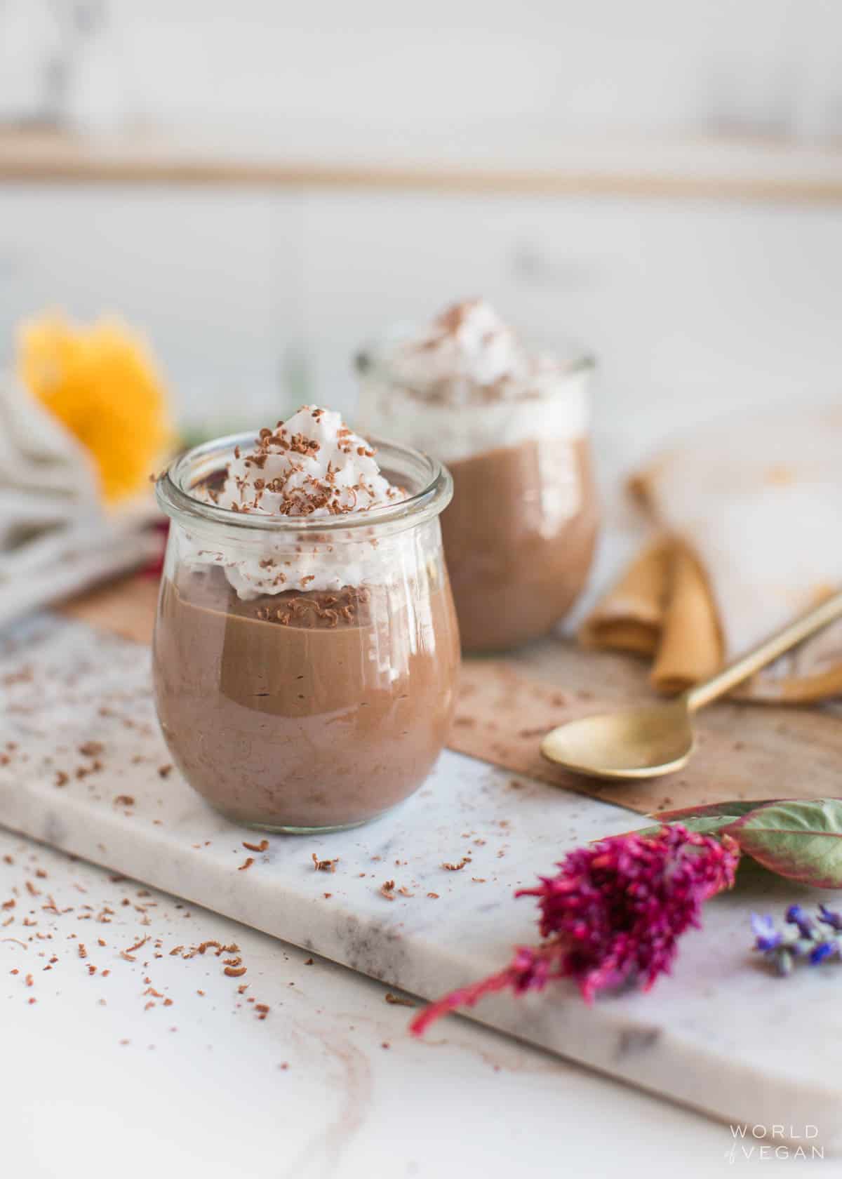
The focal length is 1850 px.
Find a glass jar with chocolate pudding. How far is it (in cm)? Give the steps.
Pixel: (306, 625)
Edge pixels: (306, 405), (306, 830)
Span in pixels = 830 − 405 = 425 px
Physical span ≈ 9.7 cm
Distance from the camera = focal length × physical span ÷ span in pixels = 1850 × 9.7 ÷ 425 = 42.2 cm
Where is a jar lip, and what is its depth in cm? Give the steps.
Pixel: (299, 525)
Edge pixels: (155, 487), (450, 497)
Span in pixels = √((450 − 155)² + (497 − 487)²) = 295 px
Physical span ≈ 6.8 cm
Distance from the camera = focal length × physical span ÷ span in pixels = 1850 × 6.8 ÷ 295 = 42.6 cm
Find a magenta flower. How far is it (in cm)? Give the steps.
Pixel: (610, 914)
Edge pixels: (414, 1031), (732, 841)
Span in pixels = √((732 − 414)² + (1031 − 841)²) = 370 px
Physical span ≈ 7.5 cm
Distance from the camera = focal length × physical span ÷ span in pixels = 1850 × 7.5 ÷ 370 = 37.5 cm
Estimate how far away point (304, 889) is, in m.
0.417
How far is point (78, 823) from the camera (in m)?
0.450
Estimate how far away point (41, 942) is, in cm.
41.7
